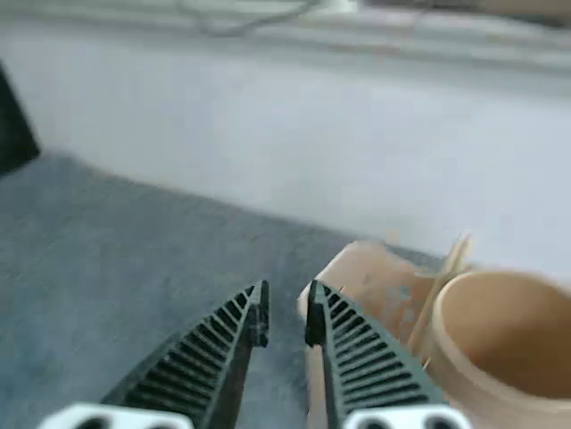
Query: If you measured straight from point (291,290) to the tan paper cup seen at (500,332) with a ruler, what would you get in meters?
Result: 0.245 meters
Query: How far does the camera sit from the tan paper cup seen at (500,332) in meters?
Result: 0.219 meters
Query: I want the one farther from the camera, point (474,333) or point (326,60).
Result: point (326,60)
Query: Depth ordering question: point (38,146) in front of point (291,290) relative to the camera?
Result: no
